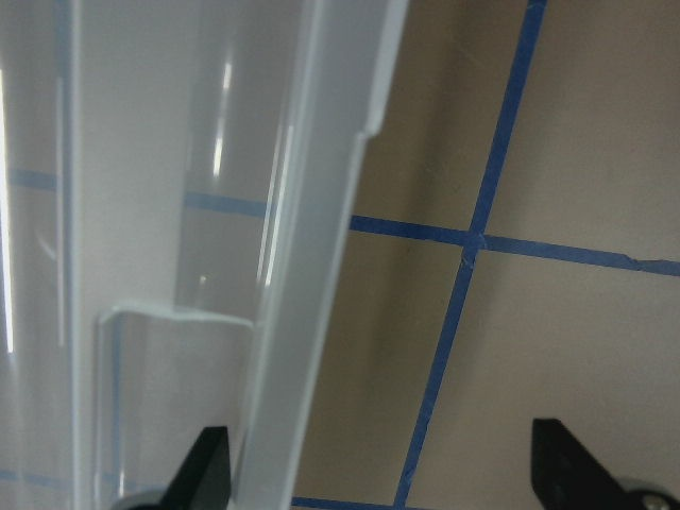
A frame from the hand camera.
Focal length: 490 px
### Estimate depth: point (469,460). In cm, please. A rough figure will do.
39 centimeters.

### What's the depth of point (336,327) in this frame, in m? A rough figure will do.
0.34 meters.

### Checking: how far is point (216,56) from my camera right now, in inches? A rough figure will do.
11 inches.

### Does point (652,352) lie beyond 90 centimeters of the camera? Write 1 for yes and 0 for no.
0

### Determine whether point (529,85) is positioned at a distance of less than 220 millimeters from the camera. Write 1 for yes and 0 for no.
0

